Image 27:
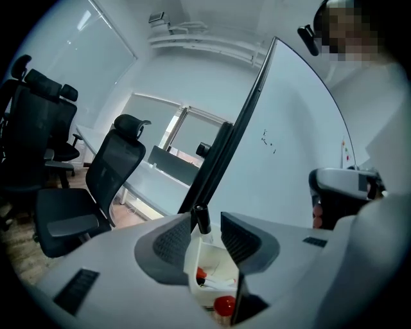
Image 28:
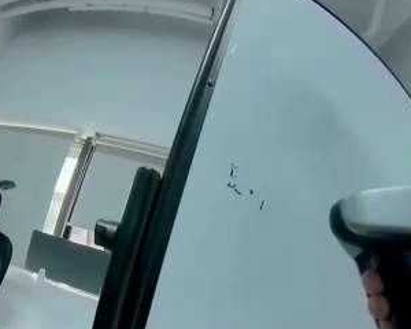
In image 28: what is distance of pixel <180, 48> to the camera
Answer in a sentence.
It's roughly 163 centimeters from the lens.
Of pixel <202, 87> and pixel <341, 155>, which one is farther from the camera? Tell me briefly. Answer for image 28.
Pixel <341, 155>.
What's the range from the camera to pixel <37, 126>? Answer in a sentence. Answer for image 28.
It's roughly 133 centimeters from the lens.
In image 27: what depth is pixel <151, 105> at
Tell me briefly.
135 centimeters, roughly.
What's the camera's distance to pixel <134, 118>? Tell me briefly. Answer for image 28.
Around 139 centimeters.
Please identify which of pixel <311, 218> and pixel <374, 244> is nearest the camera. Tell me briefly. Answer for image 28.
Closer: pixel <374, 244>
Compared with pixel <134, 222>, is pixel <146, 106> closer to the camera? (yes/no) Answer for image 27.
no
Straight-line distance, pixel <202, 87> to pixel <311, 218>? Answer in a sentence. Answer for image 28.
That's roughly 18 centimeters.
